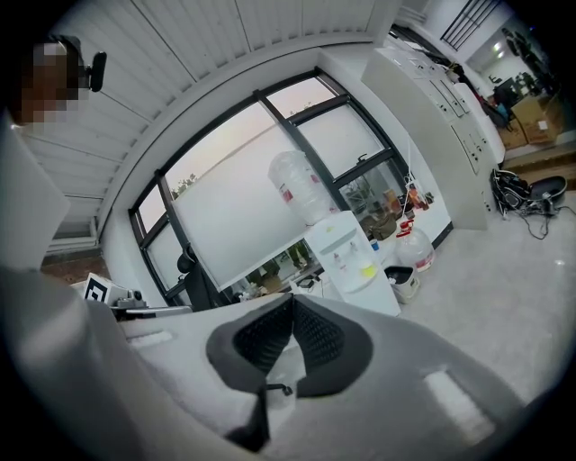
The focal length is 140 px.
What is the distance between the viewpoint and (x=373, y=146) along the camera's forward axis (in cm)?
130.8

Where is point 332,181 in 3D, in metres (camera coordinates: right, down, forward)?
(0.424, -0.473, 1.290)

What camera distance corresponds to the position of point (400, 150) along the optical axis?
1158 mm

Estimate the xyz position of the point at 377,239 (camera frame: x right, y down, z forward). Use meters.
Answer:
(0.842, 0.109, 1.180)

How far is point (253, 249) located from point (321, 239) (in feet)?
3.034

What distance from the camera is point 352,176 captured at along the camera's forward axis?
129.5 cm

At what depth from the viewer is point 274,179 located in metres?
0.836

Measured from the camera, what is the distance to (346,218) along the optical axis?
0.719 metres

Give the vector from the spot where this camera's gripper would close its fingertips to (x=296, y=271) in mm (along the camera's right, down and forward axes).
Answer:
(79, 427, 1379)

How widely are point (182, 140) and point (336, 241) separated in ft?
7.195

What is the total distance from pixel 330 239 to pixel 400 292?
0.682m

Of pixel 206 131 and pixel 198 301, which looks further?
pixel 206 131

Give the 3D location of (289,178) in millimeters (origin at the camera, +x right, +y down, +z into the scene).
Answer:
(-4, -292, 768)

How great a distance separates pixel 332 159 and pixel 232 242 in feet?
4.657

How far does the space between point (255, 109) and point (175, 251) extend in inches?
84.17

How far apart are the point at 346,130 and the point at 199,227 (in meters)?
2.092

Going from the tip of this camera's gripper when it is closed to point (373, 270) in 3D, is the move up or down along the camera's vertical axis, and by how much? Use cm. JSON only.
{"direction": "down", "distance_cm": 19.0}

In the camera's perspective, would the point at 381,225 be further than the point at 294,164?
Yes

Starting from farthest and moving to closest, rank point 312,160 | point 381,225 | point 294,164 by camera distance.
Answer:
point 312,160 → point 381,225 → point 294,164

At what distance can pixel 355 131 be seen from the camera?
1.312 m

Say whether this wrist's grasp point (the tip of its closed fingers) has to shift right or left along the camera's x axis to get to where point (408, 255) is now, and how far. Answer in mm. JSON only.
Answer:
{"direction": "right", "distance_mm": 861}

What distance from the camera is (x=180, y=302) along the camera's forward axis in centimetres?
158.6

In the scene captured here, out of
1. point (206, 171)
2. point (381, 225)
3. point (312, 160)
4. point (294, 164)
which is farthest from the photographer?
point (206, 171)

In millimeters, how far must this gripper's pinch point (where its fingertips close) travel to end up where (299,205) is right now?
716

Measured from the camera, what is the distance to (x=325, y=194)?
2.592 ft

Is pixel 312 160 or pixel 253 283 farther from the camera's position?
pixel 253 283

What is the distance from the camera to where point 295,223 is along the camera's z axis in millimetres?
1400
